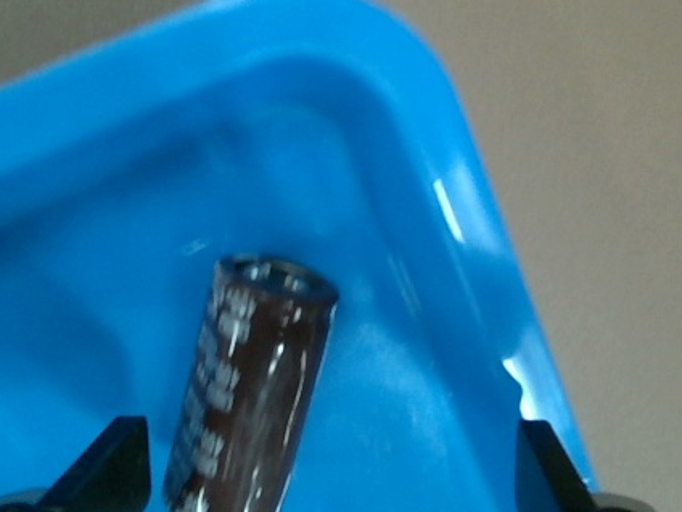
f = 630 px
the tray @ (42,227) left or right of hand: left
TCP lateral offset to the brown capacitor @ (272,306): 1.1 cm to the left
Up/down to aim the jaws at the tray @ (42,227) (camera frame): up
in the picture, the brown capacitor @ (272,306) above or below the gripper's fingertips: above
